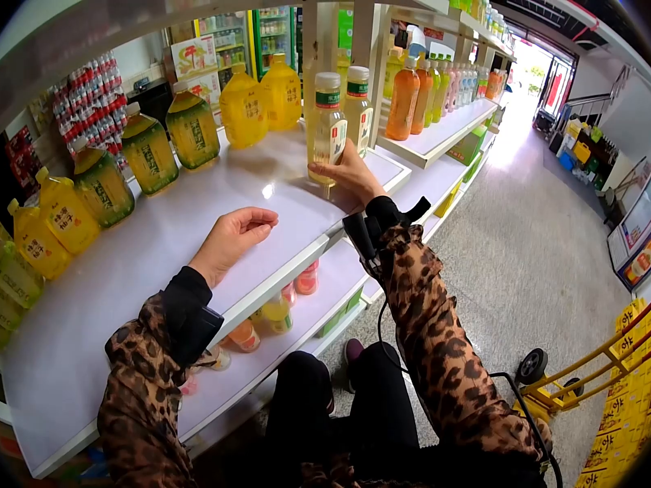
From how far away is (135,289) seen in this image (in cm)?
32.4

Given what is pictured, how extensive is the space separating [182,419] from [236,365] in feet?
0.76

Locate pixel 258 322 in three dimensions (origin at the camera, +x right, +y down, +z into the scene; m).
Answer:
(-0.178, 0.210, 0.626)

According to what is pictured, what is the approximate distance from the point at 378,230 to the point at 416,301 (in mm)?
113

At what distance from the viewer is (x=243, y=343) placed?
54.9 centimetres

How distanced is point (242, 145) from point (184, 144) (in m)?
0.15

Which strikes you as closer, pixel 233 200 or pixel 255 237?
pixel 255 237

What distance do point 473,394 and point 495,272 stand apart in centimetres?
144.4

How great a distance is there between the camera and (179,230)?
37.4cm

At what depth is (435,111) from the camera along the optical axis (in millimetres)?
663

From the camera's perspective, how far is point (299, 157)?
0.52 m

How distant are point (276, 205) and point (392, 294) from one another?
0.789 ft

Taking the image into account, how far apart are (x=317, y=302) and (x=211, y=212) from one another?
417mm

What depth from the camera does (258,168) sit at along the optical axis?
0.49 meters

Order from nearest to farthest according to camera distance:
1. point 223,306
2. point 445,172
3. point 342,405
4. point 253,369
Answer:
1. point 223,306
2. point 253,369
3. point 342,405
4. point 445,172

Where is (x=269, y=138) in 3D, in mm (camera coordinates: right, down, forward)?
(-137, -258, 566)

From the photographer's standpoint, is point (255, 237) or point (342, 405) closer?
point (255, 237)

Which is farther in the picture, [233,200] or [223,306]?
[233,200]

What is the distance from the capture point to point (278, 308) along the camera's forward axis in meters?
0.56

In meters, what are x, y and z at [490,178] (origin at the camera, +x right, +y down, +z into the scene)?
(1.546, -0.613, 1.921)

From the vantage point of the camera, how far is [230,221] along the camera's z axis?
12.28 inches

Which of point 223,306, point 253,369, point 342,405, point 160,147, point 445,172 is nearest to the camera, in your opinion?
point 223,306

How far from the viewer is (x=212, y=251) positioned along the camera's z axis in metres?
0.28
